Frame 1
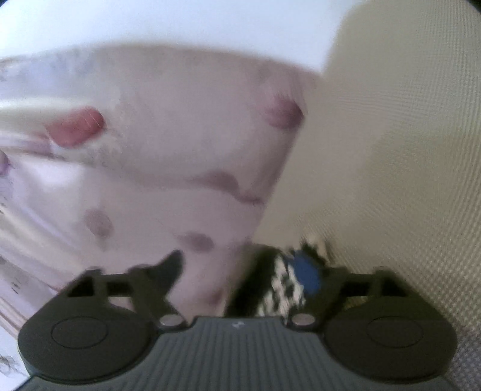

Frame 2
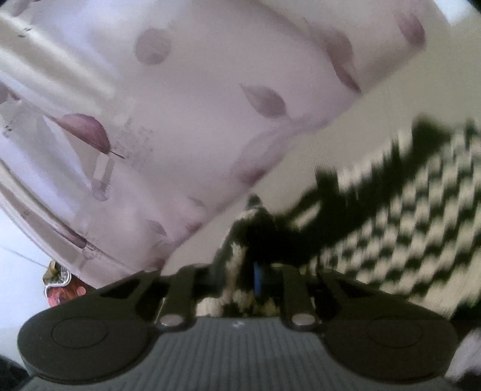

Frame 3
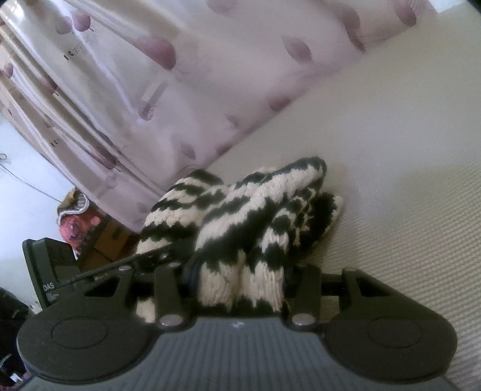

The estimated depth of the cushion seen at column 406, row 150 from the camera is 6.0 in.
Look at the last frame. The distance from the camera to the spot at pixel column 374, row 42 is 13.2 in.
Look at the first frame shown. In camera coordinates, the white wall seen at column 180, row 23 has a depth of 11.4 in.
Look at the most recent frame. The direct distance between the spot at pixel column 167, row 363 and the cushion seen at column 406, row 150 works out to 8.4 in.
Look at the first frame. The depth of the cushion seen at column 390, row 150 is 5.3 in.
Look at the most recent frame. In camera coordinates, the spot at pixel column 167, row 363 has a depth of 1.6 in.
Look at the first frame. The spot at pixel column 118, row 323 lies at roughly 2.0 in from the camera.
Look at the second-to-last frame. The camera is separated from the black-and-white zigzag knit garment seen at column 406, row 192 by 5.5 in.
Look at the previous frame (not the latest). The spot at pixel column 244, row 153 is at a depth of 16.7 in.
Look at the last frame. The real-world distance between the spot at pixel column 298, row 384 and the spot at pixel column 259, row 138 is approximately 21.2 in.
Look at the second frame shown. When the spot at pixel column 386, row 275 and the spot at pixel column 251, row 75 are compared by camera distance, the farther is the spot at pixel column 251, row 75.
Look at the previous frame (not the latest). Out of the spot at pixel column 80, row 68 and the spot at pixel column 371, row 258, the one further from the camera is the spot at pixel column 80, row 68.
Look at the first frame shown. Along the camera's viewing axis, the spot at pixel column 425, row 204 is 3.7 in out.
